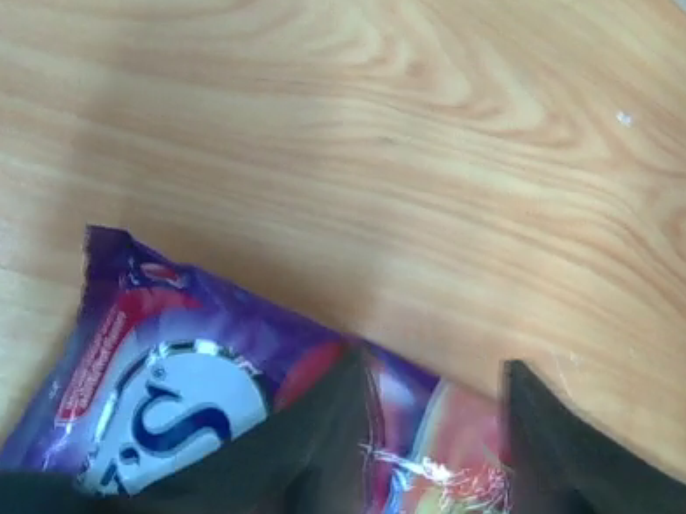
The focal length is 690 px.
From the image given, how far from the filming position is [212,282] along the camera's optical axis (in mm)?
151

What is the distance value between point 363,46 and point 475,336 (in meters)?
0.086

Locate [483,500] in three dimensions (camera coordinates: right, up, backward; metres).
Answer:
(0.037, -0.065, -0.177)

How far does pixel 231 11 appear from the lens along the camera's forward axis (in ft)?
0.538

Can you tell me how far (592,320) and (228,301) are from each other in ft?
0.402

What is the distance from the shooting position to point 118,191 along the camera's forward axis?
0.160 meters

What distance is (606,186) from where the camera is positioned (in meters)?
0.209

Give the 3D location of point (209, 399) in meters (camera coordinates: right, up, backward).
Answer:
(-0.027, -0.029, -0.144)

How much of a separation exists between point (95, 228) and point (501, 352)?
115 millimetres

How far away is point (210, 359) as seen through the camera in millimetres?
145

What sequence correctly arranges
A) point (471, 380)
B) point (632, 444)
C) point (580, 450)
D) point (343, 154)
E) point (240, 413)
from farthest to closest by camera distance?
point (632, 444) > point (471, 380) > point (343, 154) > point (240, 413) > point (580, 450)

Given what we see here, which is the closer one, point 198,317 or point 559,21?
point 198,317

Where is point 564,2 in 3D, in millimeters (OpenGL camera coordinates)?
(65, 75, -196)

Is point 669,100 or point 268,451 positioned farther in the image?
point 669,100

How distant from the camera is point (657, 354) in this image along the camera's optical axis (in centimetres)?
22.4

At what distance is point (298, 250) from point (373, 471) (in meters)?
0.058

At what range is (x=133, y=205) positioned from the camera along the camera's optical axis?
16.1cm

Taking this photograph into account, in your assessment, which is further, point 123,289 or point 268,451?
point 123,289

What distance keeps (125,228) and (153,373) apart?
0.036m

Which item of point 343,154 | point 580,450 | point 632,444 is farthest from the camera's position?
point 632,444

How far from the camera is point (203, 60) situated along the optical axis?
0.534 ft

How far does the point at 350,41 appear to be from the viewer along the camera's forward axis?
17.5cm

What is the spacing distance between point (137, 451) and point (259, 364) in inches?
1.15
